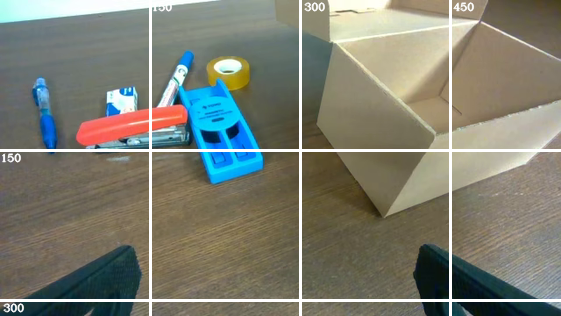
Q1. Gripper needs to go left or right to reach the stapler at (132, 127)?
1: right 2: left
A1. 2

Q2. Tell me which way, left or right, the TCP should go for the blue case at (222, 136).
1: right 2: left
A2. 2

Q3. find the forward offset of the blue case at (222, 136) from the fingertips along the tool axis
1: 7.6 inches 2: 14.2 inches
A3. 1

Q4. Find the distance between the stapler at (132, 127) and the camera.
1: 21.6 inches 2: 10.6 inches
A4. 2

